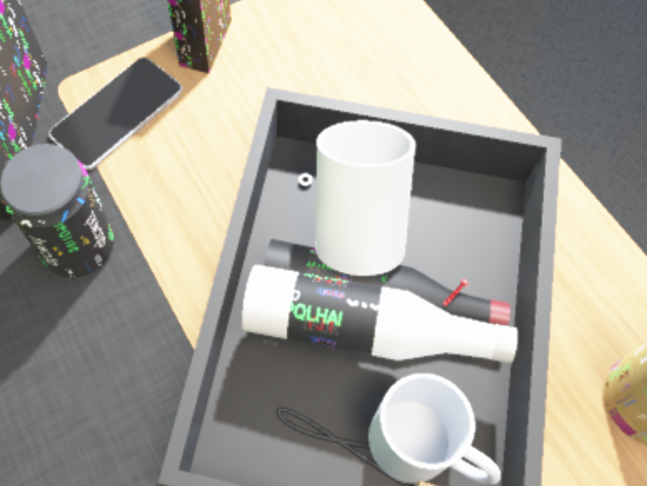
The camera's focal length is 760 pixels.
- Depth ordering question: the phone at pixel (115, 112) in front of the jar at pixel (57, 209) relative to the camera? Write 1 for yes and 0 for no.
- 0
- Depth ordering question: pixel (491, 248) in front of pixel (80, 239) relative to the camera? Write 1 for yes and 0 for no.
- 0
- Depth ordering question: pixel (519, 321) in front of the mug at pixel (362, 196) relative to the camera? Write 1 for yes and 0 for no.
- 0
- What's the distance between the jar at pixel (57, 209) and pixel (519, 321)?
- 0.442 m
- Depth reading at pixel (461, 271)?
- 0.787 m
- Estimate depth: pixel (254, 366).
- 0.734 m
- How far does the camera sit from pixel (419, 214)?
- 0.811 m
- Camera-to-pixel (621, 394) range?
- 0.705 m
